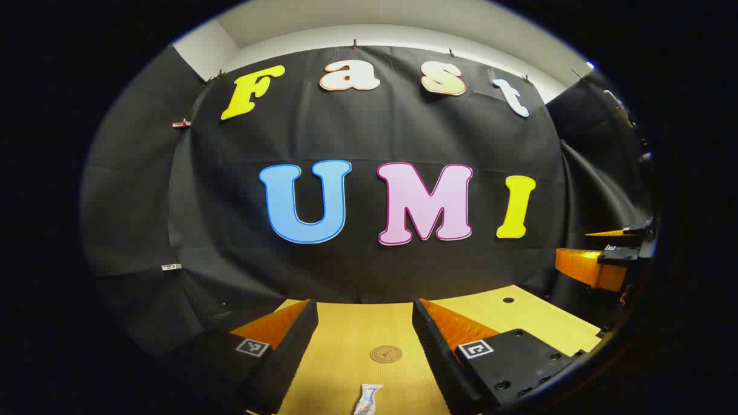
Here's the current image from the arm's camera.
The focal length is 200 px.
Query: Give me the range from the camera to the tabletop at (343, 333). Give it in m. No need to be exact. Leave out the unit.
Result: 0.49
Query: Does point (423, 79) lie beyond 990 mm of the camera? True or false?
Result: False.
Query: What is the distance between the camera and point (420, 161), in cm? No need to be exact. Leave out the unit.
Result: 65
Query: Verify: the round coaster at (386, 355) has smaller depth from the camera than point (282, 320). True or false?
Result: False.
